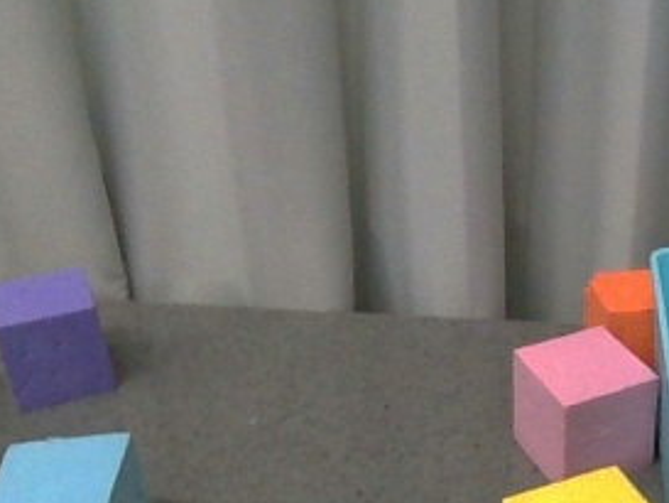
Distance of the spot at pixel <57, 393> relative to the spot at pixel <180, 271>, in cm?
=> Just about 14.7 centimeters.
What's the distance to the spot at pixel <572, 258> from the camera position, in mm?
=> It's about 702 millimeters away.
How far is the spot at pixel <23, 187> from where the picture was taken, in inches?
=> Roughly 28.5 inches.
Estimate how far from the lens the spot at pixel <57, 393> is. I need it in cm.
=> Estimated at 64.8 centimeters.
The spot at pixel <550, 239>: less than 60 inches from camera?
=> Yes.
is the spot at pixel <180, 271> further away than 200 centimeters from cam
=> No.
